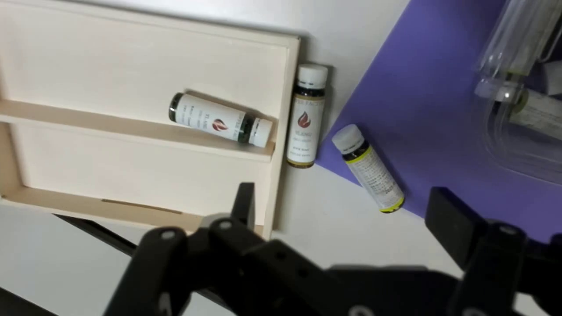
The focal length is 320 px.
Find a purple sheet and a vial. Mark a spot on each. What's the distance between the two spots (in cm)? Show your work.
Purple sheet: at (408, 108), depth ≈ 24.6 cm
Vial: at (363, 161), depth ≈ 24.4 cm
Offset in the image plane ≈ 5.4 cm
Depth offset = 24.6 − 24.4 = 0.2 cm
Total distance = √(offset in the image plane² + depth offset²) = √(5.4² + 0.2²) = 5.4 cm
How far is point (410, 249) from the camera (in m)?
0.306
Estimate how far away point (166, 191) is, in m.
0.301
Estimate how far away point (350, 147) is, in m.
0.242
